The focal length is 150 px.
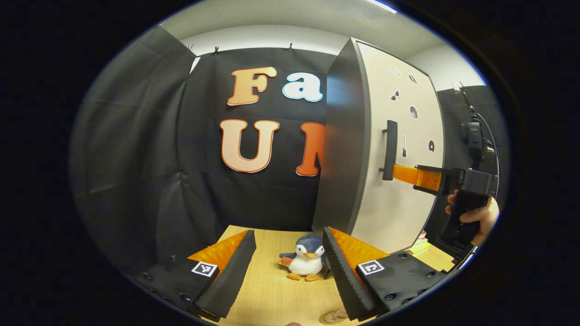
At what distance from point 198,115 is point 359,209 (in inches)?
36.27

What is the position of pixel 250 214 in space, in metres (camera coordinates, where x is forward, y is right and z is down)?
(0.787, -0.226, 0.337)

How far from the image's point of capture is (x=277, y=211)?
2.587ft

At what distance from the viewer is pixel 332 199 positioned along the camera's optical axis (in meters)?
0.456

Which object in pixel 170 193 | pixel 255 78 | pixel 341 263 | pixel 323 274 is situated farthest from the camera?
pixel 255 78

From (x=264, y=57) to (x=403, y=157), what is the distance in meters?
1.022

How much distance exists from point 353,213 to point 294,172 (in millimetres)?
478

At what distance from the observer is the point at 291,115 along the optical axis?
0.761 meters

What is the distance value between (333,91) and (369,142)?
1.153 feet

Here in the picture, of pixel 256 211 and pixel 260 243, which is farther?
pixel 256 211

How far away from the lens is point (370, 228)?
1.046 ft

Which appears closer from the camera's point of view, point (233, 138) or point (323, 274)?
point (323, 274)

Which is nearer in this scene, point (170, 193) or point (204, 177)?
point (170, 193)

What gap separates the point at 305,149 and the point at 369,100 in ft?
1.611

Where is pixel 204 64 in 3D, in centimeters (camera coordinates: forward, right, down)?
(67.6, -59.3, -79.4)

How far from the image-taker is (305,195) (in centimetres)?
78.7

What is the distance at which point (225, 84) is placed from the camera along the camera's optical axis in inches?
28.65

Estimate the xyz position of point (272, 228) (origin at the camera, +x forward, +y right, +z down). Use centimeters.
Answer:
(79.9, -10.3, 44.5)

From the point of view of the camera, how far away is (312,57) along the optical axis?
2.514ft

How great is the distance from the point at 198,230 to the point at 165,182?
40.8cm

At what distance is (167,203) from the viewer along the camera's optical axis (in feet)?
1.819

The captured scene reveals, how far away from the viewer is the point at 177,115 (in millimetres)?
623

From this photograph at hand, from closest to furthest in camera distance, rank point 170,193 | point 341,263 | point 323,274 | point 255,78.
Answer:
point 341,263, point 323,274, point 170,193, point 255,78
